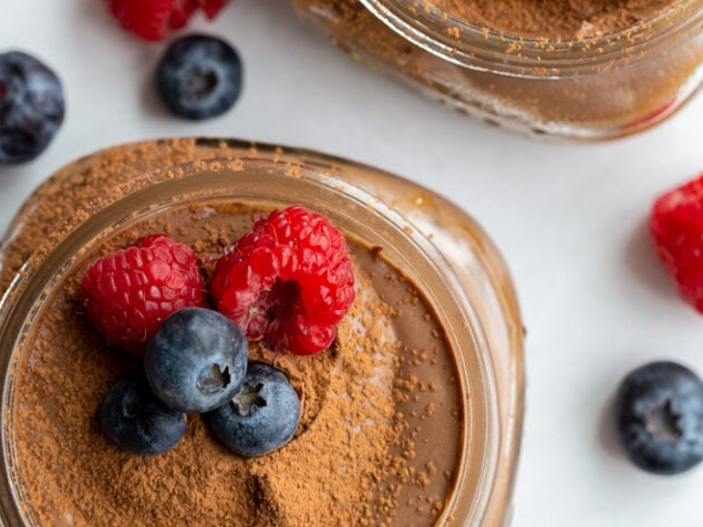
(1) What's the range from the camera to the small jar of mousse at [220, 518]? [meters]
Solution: It's 0.279 meters away.
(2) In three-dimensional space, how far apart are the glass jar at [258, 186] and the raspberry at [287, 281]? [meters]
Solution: ~0.023 meters
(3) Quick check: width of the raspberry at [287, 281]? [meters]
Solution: Looks like 0.018 meters.
